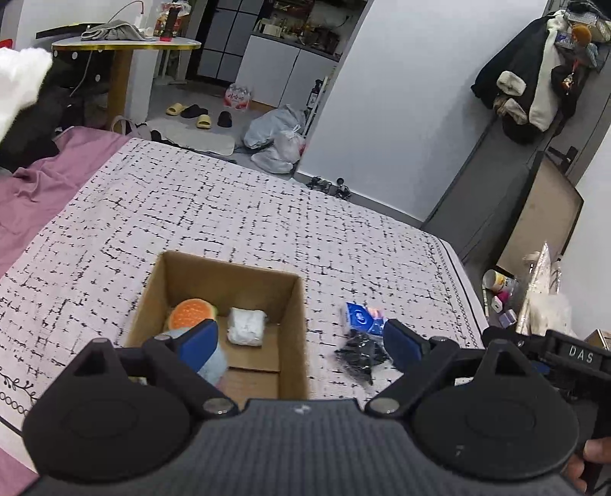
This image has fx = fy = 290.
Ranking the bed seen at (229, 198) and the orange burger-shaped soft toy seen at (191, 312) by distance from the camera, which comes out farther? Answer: The bed
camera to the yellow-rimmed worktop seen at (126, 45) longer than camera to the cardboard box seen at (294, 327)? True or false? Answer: True
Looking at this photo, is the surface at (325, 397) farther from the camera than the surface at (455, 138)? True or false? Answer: False
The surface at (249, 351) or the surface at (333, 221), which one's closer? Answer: The surface at (249, 351)
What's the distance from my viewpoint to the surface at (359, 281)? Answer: 505mm
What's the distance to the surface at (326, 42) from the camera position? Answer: 2126mm
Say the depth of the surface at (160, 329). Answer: 272mm
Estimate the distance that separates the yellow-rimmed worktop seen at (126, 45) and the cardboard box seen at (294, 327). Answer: 803mm
